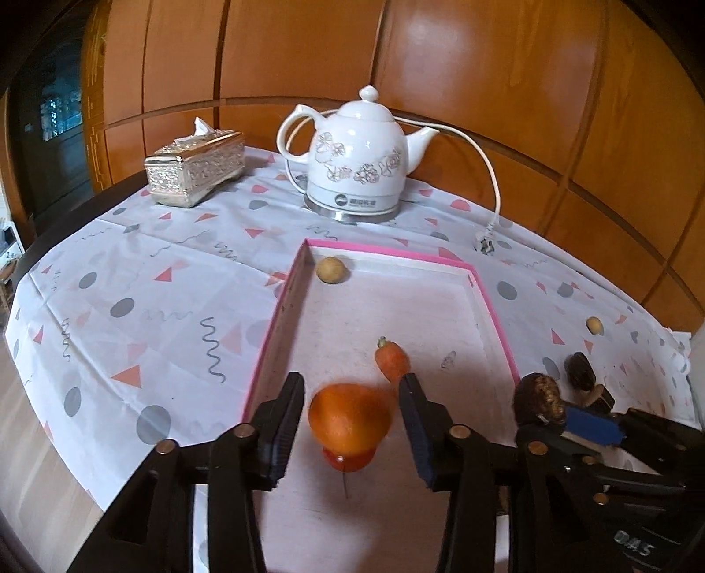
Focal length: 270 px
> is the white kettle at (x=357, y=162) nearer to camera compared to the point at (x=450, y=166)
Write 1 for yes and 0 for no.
1
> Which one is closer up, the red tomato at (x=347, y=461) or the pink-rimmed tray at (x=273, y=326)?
red tomato
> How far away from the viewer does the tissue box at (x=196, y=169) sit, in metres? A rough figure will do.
0.34
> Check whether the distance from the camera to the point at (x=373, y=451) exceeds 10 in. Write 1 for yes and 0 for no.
0
